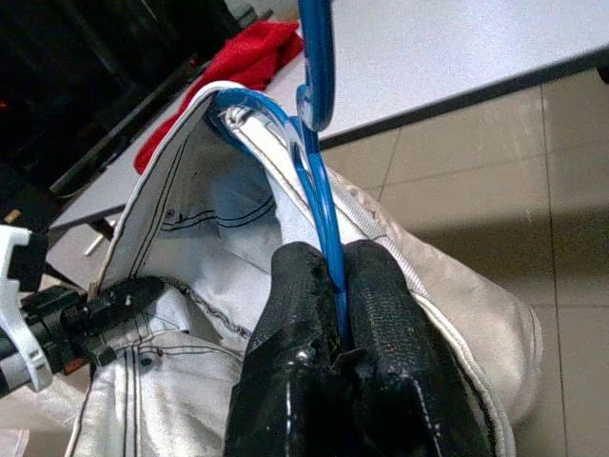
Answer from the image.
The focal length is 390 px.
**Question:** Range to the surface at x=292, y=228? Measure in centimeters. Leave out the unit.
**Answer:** 12.5

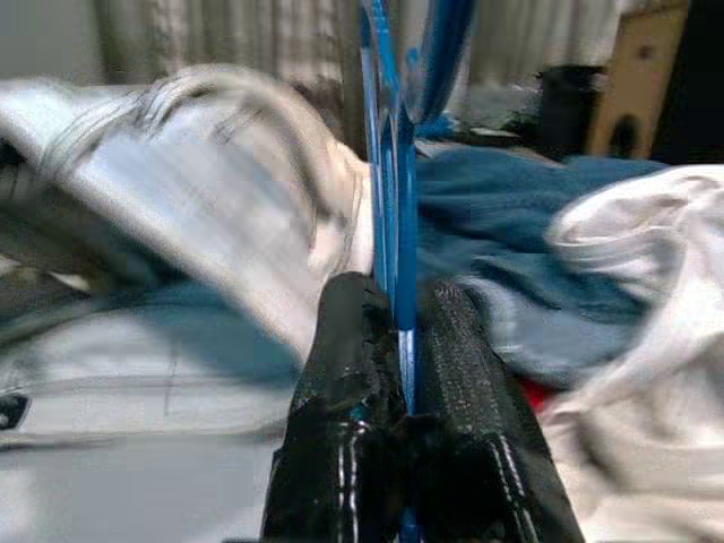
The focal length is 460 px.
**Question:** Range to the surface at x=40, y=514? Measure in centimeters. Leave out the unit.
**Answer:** 19.9

